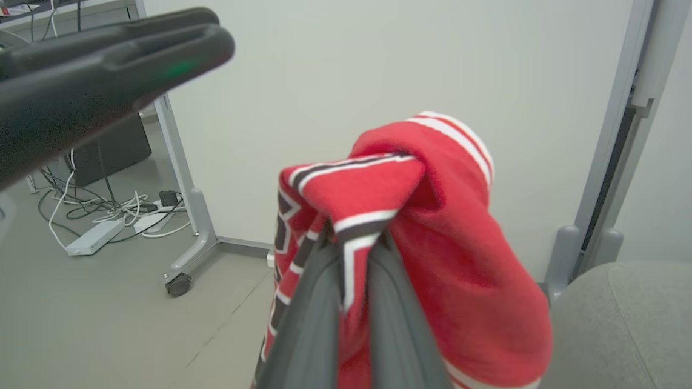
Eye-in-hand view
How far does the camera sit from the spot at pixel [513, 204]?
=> 24.4 inches.
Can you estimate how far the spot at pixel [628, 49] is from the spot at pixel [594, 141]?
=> 6.2 inches.
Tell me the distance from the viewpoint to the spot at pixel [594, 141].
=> 20.4 inches.
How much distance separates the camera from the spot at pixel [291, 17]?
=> 23.2 inches.
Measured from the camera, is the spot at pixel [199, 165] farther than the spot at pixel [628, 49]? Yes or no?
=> Yes.
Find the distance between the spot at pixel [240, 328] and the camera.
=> 28.8 inches.
